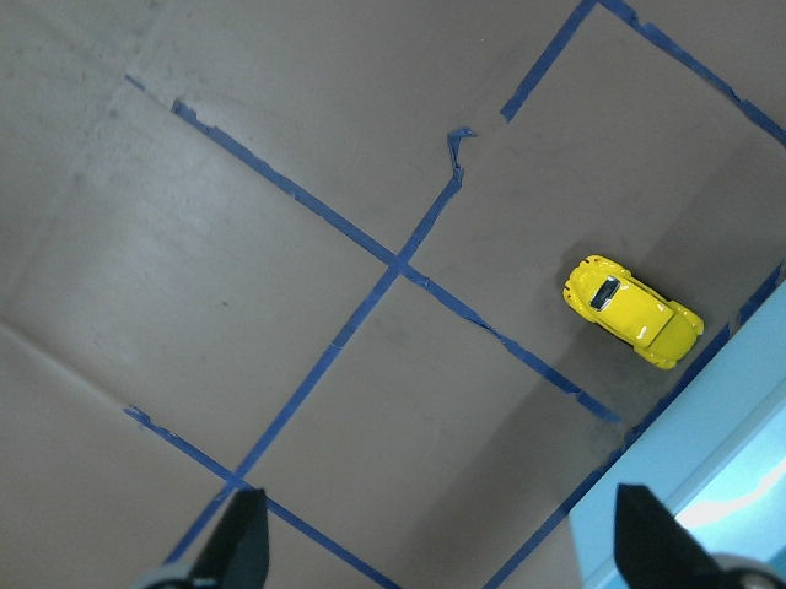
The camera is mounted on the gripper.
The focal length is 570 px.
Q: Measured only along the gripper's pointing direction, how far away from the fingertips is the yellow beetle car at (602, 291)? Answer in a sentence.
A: The approach-axis offset between the TCP and the yellow beetle car at (602, 291) is 25.6 cm.
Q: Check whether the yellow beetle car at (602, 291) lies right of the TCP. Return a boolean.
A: True
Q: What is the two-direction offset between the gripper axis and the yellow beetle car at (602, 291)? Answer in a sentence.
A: Aligning the claw with the yellow beetle car at (602, 291) in the gripper's frame takes 13.7 cm right and 3.7 cm up.
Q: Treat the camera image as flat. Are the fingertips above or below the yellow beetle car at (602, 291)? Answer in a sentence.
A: The fingertips appear below the yellow beetle car at (602, 291) in the camera image.
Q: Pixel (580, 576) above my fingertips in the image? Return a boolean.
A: False.
